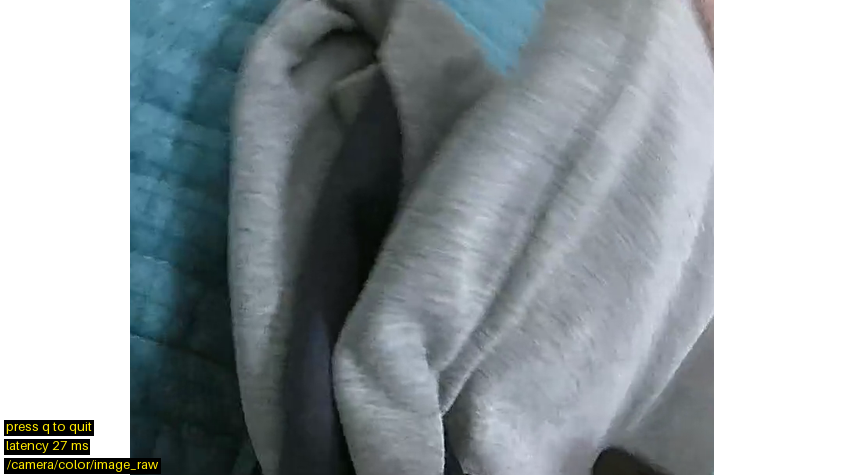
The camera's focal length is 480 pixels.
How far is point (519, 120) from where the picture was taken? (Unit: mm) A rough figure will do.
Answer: 117 mm
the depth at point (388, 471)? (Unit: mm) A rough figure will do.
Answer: 85 mm
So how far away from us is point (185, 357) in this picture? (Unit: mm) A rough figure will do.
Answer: 107 mm
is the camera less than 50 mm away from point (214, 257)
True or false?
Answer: false
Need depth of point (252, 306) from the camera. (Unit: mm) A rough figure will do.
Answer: 96 mm
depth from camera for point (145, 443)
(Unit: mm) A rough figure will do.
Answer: 96 mm
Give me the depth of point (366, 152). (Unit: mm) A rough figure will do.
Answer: 121 mm
